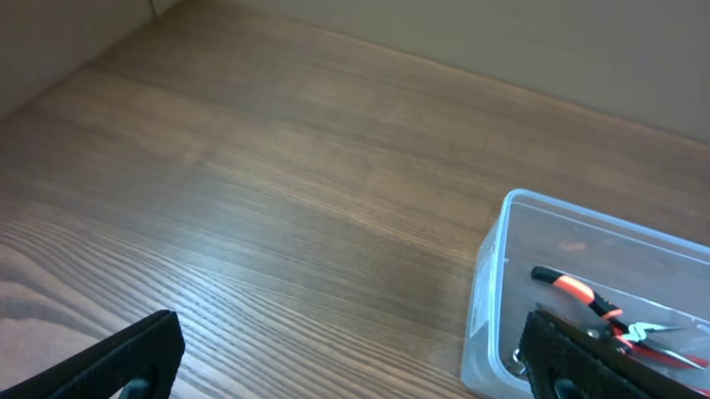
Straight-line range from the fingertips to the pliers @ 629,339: 15.1 inches.
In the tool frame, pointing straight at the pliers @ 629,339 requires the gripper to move down.
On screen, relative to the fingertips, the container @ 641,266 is higher.
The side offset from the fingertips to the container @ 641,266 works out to 11.9 inches to the right.
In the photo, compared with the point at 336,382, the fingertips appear higher.
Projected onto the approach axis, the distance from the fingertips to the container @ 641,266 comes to 9.3 inches.
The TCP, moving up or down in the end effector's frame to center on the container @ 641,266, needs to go 6.1 inches down.
